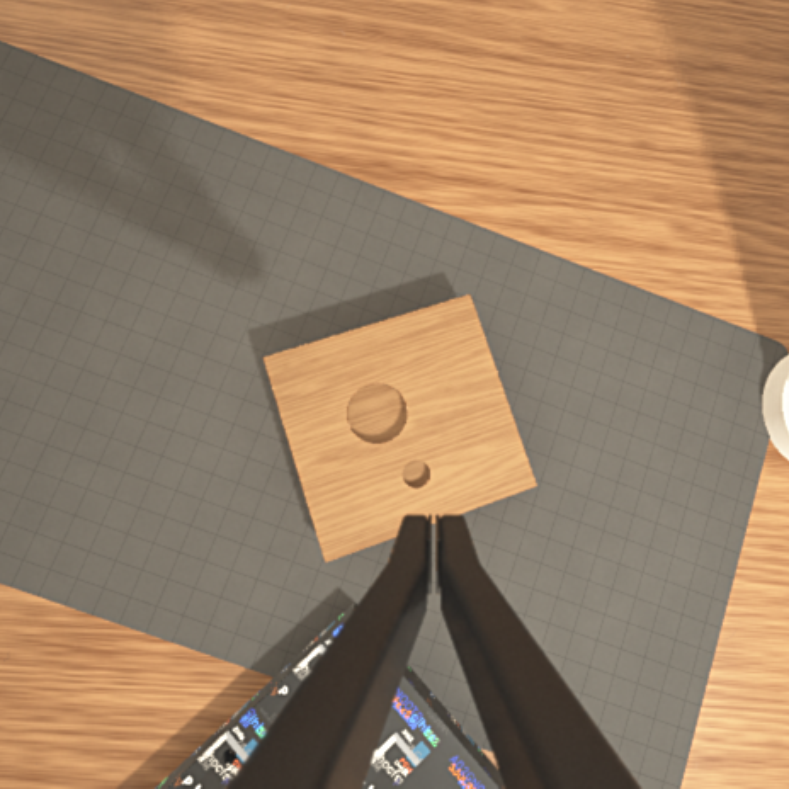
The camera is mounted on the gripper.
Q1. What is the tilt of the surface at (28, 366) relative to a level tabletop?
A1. approx. 0°

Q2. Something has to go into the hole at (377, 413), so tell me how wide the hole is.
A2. approx. 4 cm

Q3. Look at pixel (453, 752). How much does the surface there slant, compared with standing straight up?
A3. approx. 89°

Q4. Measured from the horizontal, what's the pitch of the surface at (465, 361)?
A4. approx. 0°

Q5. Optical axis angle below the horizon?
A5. approx. 85°

